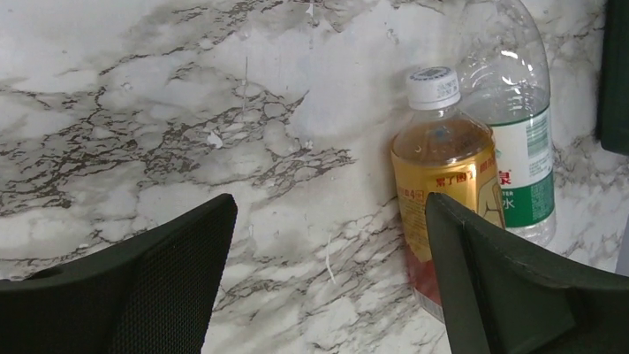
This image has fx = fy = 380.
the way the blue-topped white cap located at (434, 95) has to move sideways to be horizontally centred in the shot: left.
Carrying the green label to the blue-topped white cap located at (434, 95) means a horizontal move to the left in the frame.
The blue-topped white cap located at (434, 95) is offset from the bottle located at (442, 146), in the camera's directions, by 0.5cm to the left, 2.9cm up and 0.4cm back.
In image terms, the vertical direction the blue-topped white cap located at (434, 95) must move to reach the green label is down.
